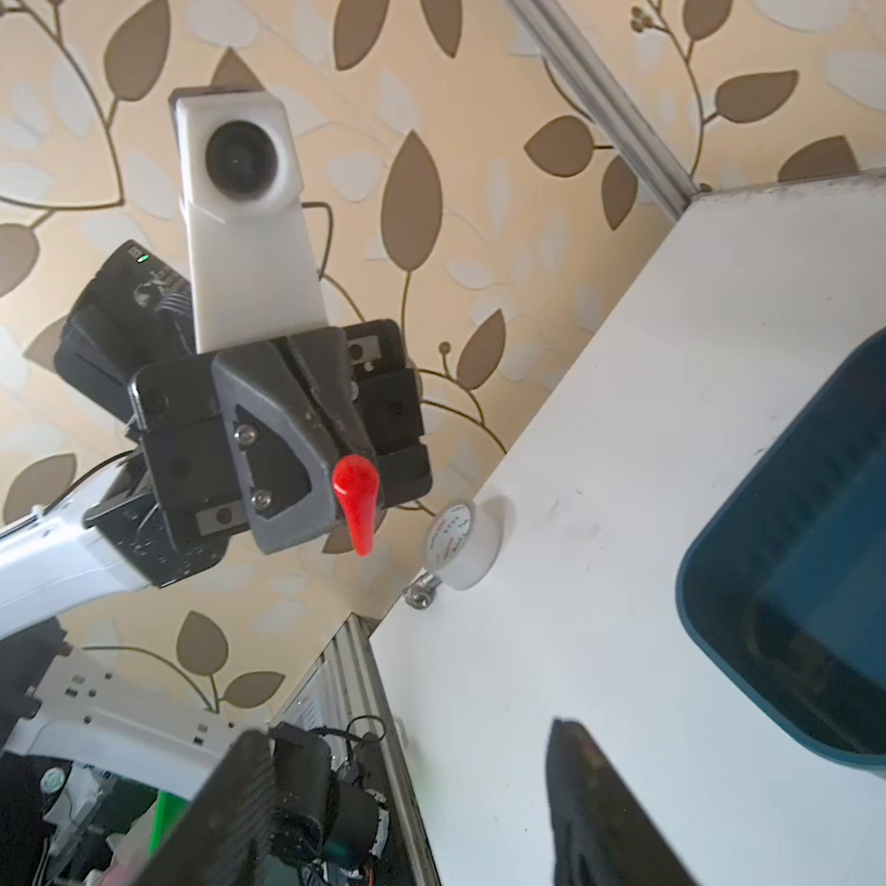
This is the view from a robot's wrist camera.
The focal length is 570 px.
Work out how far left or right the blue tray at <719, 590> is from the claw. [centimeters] Right: 21.5 centimeters.
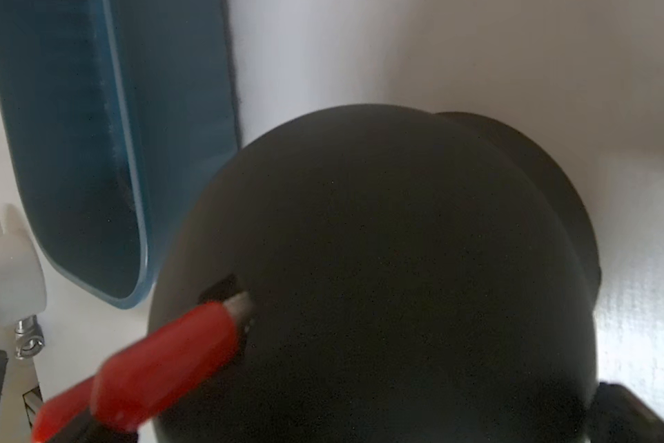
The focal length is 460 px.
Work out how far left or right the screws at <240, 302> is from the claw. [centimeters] Left: 2.3 centimeters.
